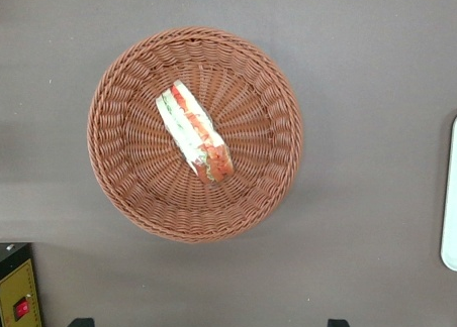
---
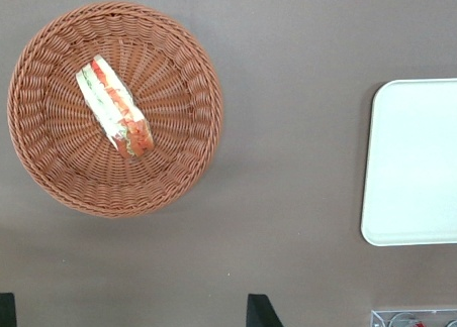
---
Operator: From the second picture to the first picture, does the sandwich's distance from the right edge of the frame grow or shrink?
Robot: shrink
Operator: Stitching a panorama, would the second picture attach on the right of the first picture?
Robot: yes
